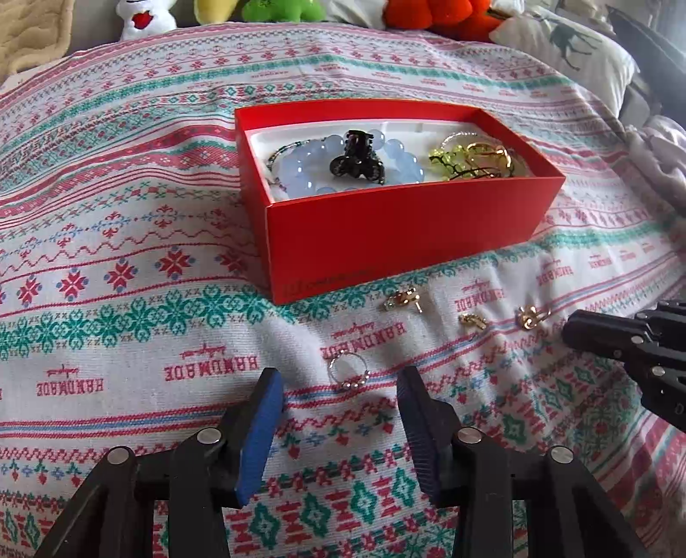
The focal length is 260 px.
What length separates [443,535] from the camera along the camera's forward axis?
8.5 cm

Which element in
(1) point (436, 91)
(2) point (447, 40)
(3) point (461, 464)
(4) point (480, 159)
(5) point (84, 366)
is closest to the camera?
(3) point (461, 464)

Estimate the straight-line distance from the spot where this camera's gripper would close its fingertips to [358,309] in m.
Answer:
0.03

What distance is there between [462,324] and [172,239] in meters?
0.15

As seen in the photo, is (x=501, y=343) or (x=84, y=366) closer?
(x=84, y=366)

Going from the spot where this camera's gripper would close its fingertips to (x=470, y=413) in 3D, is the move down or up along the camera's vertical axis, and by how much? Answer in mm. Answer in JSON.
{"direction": "down", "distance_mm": 20}

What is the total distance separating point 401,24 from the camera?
566 millimetres

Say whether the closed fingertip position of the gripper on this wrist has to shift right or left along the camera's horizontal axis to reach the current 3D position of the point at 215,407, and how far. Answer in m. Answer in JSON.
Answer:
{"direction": "left", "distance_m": 0.048}

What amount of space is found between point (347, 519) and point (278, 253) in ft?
0.33

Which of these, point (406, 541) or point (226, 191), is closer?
point (406, 541)

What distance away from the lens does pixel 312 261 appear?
0.13m

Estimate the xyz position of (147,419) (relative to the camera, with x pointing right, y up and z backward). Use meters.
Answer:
(-0.076, -0.051, -0.097)

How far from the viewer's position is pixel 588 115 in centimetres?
33.8

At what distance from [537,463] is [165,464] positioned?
0.323 ft

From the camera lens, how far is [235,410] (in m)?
0.09

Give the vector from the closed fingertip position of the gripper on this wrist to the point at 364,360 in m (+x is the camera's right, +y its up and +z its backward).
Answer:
(0.009, 0.003, -0.002)

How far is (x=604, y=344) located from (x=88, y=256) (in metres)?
0.27

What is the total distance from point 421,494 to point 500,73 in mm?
555

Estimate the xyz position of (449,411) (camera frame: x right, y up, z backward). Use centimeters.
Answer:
(3.2, -3.7, -8.5)

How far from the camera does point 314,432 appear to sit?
0.11 meters

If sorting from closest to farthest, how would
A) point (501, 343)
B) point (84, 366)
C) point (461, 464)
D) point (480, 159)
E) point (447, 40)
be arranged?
point (461, 464)
point (84, 366)
point (501, 343)
point (480, 159)
point (447, 40)

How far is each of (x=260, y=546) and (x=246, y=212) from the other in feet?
0.52

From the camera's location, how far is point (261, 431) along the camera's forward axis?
8.5cm

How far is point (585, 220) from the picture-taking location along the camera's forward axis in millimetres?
218

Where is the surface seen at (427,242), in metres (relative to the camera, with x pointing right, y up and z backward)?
(0.041, 0.022, -0.147)

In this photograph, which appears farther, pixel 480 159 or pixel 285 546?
pixel 480 159

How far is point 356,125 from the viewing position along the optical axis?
0.17 metres
